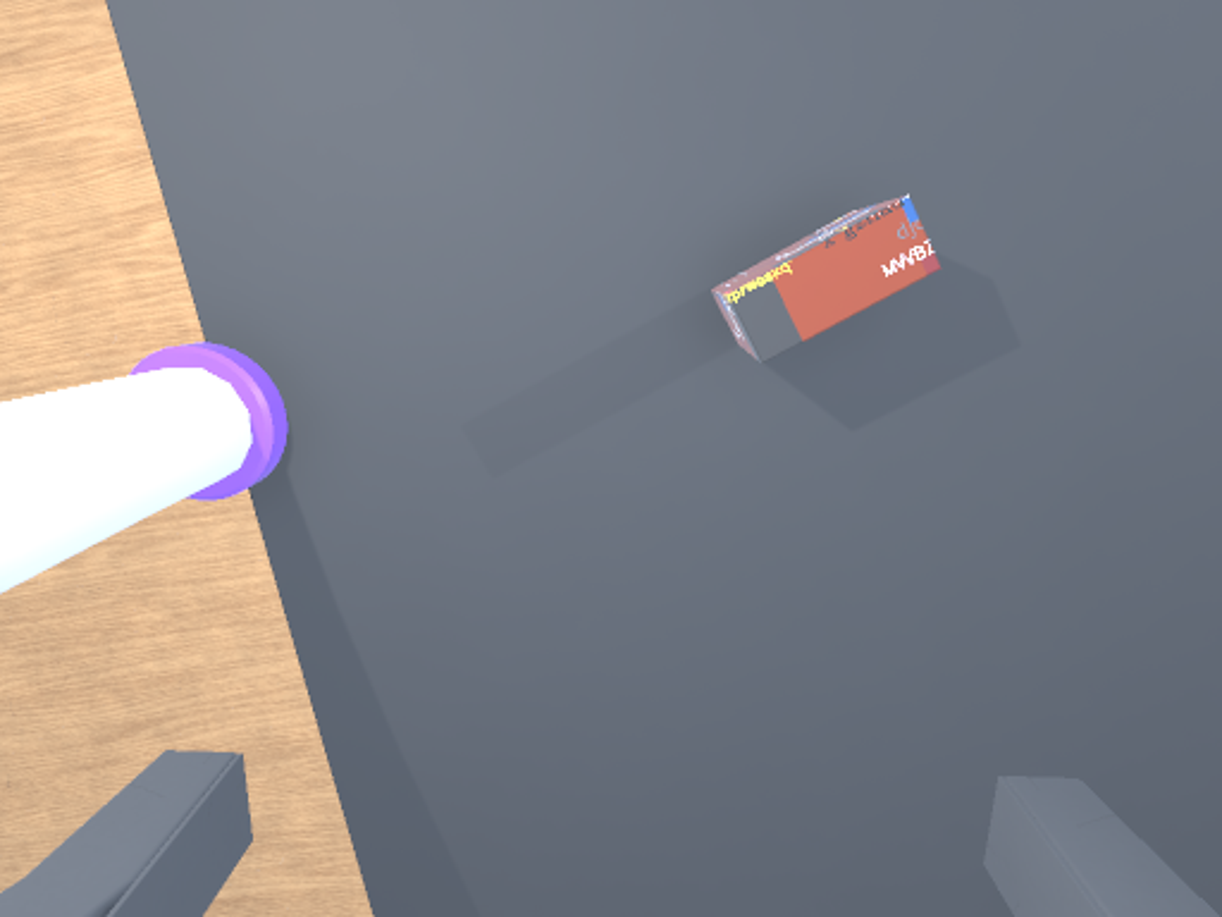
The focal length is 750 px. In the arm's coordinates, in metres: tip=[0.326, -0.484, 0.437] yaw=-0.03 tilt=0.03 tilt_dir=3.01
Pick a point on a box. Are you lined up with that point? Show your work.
Box: pixel (826, 278)
Where the gripper would land: (641, 392)
Offset right in the picture: about 0.078 m
Offset up in the picture: about 0.065 m
Picture right, in the arm's axes = (cos(yaw), sin(yaw)) = (cos(-0.03), sin(-0.03)) = (1.000, -0.030)
Picture up, in the arm's axes = (-sin(yaw), cos(yaw)) = (0.030, 1.000)
Move = offset right * picture right + offset up * picture up = 0.078 * (1.000, -0.030) + 0.065 * (0.030, 1.000) = (0.080, 0.063) m
Goal = tip + move = (0.326, -0.484) + (0.080, 0.063) = (0.406, -0.421) m
Length of the move = sqrt(0.080^2 + 0.063^2) = 0.102 m
Lined up (within 0.02 m)? 0.102 >= 0.02, so no
